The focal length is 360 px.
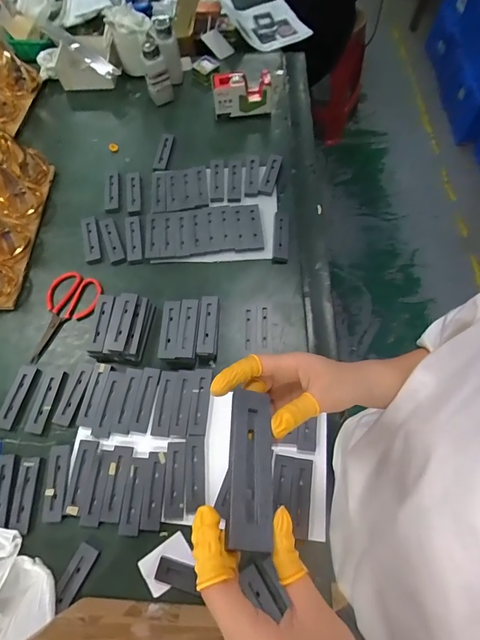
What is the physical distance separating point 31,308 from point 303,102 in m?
0.761

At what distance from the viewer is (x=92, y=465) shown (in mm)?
582

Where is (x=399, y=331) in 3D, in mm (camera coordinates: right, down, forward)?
(632, 45, 1434)

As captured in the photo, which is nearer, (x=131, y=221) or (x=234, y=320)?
(x=234, y=320)

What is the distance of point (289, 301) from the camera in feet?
2.289

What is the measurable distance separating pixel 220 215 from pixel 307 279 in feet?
0.732

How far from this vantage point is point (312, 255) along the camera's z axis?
741mm

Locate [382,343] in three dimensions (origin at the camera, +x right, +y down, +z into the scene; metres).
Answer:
(0.556, 0.091, 1.412)

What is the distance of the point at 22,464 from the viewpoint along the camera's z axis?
1.923ft

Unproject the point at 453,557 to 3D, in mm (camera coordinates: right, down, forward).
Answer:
(144, 161, 245)

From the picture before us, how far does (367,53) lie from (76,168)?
1.481 m

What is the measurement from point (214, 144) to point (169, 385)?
0.555 meters

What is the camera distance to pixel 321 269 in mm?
731

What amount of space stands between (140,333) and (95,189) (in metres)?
0.366

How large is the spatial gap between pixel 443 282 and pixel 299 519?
132.7 cm

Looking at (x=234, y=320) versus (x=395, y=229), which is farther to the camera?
(x=395, y=229)

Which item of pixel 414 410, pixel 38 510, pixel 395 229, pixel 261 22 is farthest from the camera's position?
pixel 395 229

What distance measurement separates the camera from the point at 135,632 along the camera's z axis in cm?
40.4

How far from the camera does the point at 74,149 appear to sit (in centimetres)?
85.7

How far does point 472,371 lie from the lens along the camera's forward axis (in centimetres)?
28.6

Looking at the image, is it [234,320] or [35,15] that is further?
[35,15]

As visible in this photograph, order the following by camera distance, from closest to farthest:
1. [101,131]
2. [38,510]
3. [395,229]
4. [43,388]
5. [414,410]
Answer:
[414,410] → [38,510] → [43,388] → [101,131] → [395,229]

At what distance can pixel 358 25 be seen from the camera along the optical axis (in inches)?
56.98
